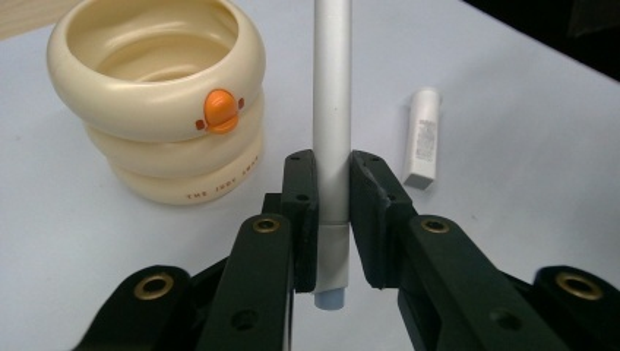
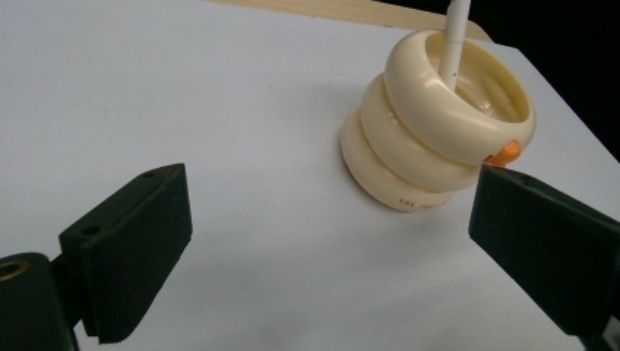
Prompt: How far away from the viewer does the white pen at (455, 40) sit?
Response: ~202 millimeters

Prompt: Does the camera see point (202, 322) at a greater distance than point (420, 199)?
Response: no

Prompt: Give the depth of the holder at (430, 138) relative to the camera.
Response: ~181 millimeters

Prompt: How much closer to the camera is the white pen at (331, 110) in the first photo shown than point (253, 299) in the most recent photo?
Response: 83 millimeters

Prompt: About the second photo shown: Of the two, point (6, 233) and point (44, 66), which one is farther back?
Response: point (44, 66)

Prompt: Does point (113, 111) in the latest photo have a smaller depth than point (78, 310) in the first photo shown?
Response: no

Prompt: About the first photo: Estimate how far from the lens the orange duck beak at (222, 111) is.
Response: ~143 millimeters

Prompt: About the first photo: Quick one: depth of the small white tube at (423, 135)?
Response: ~243 millimeters

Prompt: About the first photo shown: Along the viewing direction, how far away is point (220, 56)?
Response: ~199 millimeters

